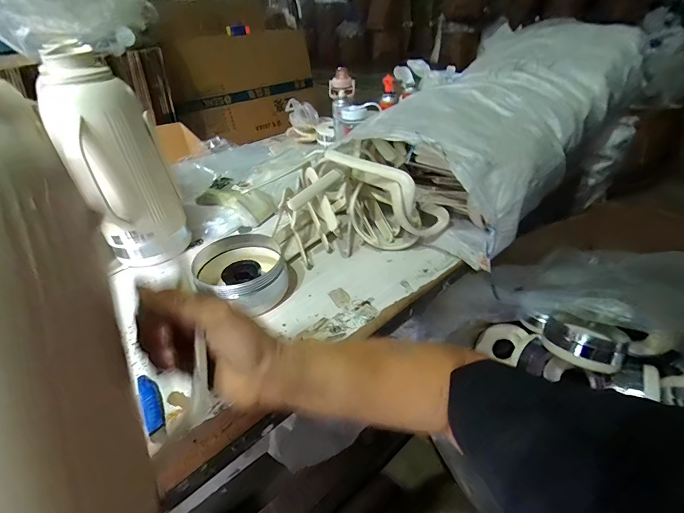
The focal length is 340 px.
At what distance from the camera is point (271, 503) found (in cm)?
82.6

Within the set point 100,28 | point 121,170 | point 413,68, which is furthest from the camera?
point 100,28

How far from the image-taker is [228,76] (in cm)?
223.0

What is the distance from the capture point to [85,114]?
0.54m

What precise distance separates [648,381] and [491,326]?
0.34 meters

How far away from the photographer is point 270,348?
25.8 cm

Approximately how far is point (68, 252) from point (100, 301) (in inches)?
1.86

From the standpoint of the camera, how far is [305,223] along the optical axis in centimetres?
79.4

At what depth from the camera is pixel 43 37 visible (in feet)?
4.96

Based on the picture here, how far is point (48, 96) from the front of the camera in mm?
539

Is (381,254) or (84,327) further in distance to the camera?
(381,254)

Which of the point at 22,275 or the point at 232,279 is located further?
the point at 232,279

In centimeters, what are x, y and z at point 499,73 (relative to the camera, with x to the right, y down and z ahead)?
(37.1, -43.3, 81.2)

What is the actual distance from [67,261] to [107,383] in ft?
0.29

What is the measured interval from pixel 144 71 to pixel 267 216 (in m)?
1.54

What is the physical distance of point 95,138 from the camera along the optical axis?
55.8cm

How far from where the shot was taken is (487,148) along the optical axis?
2.030ft

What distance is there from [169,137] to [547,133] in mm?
1420

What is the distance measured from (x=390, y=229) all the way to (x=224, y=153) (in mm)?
658

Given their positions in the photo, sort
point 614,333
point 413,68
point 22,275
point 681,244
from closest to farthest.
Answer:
point 22,275 < point 681,244 < point 614,333 < point 413,68

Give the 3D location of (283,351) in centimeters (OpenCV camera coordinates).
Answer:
(-4.5, 7.3, 26.4)

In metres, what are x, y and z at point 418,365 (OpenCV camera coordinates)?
(0.076, 0.108, 0.340)

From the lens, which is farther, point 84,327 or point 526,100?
point 526,100
